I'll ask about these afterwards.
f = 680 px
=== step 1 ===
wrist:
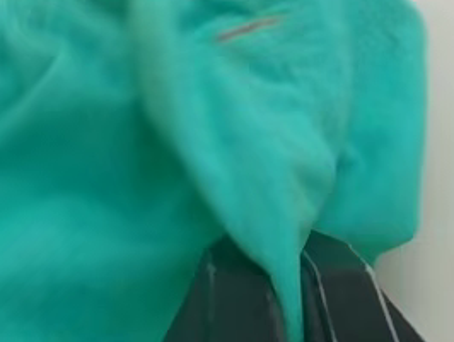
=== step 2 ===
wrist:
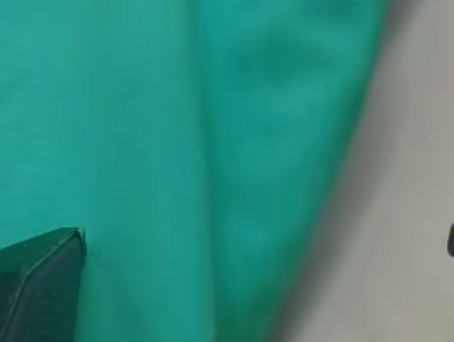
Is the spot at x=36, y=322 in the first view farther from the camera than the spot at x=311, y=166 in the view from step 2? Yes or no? No
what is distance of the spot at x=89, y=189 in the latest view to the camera 10.7 centimetres
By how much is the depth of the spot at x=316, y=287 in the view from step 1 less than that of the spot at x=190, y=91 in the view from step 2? 4.2 centimetres
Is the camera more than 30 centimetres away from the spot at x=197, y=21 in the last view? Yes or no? No
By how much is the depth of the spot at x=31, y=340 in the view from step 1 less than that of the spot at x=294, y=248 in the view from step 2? 2.3 centimetres
